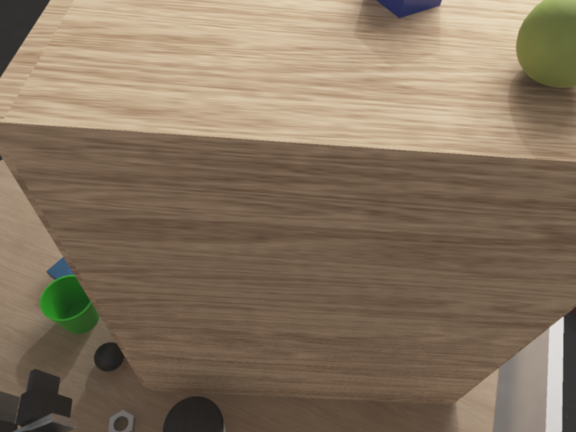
| the nut at [117, 420] z distance from camera | 66.0 cm. |
| depth order the cup at [68, 305] vs the spot at pixel [43, 377] - farther | The cup at [68, 305]. |
| estimated depth of the ball at [108, 357] | 68.3 cm. |
| shallower of the spot at pixel [86, 297] and the spot at pixel [249, 364] | The spot at pixel [249, 364]. |
